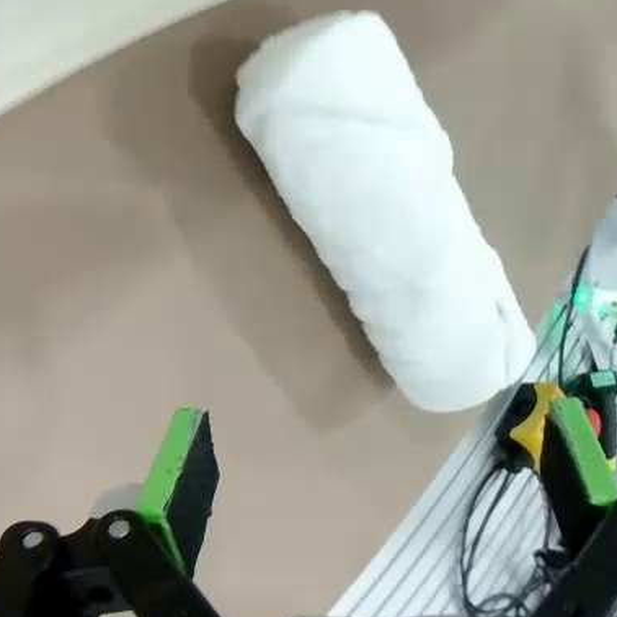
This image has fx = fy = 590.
What distance separates the white towel @ <379, 255> from the camera (metres)? Format: JSON
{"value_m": 0.270}

To grasp the white towel @ <379, 255>, what opening width is needed (metres)? Format: JSON
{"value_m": 0.076}

